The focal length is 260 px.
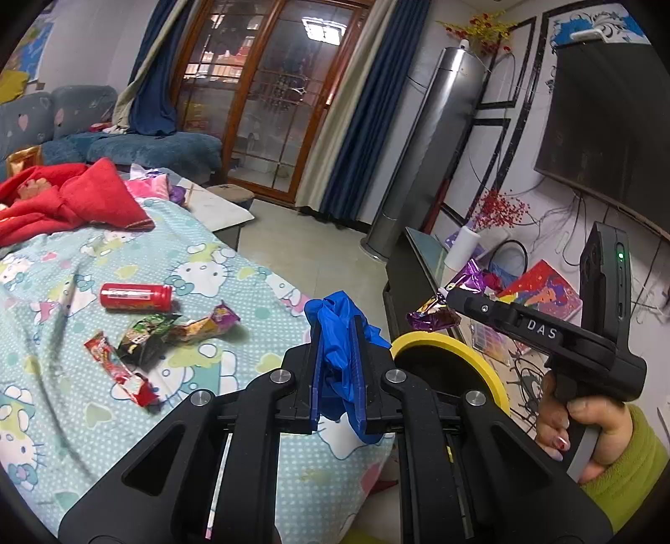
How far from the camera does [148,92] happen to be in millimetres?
1493

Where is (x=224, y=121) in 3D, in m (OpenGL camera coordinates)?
(-1.090, 1.433, -2.083)

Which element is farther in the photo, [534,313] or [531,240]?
[531,240]

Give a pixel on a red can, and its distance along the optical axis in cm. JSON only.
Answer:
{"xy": [135, 296], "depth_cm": 22.6}

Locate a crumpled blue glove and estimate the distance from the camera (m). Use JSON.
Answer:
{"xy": [341, 331], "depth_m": 0.114}

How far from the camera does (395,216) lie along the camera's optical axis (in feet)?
6.094

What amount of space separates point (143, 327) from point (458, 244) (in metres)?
1.144

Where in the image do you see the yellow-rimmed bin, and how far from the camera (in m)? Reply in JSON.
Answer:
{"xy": [452, 343], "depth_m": 0.478}

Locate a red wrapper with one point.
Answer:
(119,370)

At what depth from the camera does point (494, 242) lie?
3.633ft

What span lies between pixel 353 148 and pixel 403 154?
15.92 inches

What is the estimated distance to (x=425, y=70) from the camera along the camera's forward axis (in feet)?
5.302

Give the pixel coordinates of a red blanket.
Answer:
(63, 201)

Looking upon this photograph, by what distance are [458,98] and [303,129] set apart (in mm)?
1404

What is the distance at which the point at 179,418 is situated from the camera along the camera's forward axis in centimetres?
5.2

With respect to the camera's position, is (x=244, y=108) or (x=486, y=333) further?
(x=244, y=108)

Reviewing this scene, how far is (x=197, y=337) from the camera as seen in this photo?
0.786ft

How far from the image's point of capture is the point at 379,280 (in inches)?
67.61

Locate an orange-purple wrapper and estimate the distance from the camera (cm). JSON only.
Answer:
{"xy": [205, 324], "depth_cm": 24.2}

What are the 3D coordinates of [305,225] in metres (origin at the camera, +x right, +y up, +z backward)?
(-0.243, 0.337, -2.093)

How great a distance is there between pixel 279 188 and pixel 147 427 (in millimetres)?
2498

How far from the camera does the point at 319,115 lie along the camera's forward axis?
2.033 m

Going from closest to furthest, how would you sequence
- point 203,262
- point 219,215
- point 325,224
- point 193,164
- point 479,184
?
point 203,262, point 219,215, point 479,184, point 193,164, point 325,224
